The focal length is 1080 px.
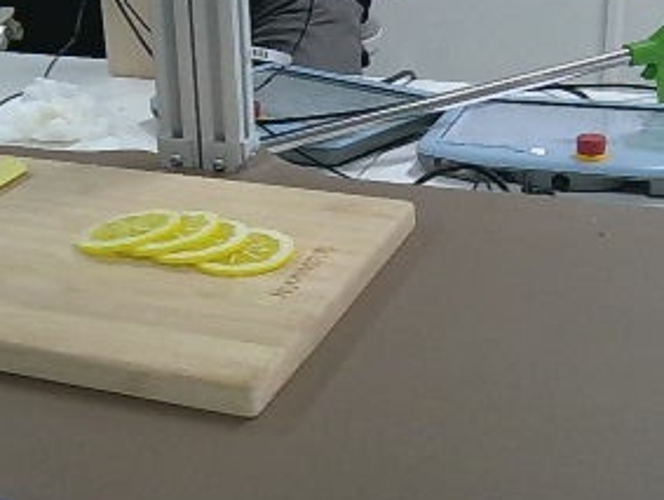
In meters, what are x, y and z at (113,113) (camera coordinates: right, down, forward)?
(-0.259, -0.162, 1.298)

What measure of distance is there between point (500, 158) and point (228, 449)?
25.04 inches

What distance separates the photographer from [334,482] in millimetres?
432

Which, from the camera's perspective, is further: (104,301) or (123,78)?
(123,78)

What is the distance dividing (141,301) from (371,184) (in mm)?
245

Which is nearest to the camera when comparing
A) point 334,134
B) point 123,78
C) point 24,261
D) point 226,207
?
point 24,261

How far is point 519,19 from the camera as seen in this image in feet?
8.453

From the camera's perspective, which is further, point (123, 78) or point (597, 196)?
point (123, 78)

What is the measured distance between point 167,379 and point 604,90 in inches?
35.97

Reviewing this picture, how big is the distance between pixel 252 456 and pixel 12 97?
36.23 inches

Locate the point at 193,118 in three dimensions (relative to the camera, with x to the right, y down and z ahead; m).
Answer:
(-0.095, -0.091, 0.751)

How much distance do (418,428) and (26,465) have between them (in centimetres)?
16.2

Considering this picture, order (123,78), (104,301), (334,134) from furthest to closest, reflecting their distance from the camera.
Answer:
(123,78) → (334,134) → (104,301)

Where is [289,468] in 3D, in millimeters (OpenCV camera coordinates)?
(-17, 88, 441)

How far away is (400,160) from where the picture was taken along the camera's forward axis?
1.111 m

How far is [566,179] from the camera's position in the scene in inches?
39.54

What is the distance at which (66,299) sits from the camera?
1.802 ft

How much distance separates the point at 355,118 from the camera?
3.595 feet

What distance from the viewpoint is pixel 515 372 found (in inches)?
19.93

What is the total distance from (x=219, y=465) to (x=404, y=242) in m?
0.244

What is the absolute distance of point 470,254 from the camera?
0.635 metres

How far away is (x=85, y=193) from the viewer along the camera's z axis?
2.278 ft

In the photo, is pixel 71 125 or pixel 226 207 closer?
pixel 226 207
